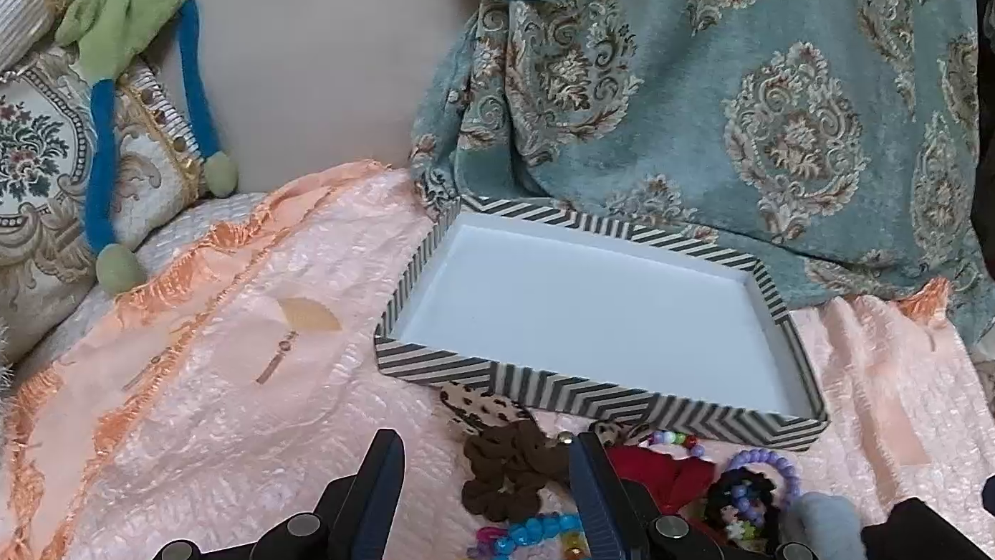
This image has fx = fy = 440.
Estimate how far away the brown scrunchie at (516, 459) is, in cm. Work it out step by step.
Physical size ≈ 5.5 cm
Edge pixels: (515, 421), (515, 522)
Apparent size = 522 - 421 = 101 px
Depth = focal length × physical size / apparent size = 440 × 5.5 / 101 = 24.0 cm
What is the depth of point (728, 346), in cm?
34.6
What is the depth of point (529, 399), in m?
0.279
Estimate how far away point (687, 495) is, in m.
0.212
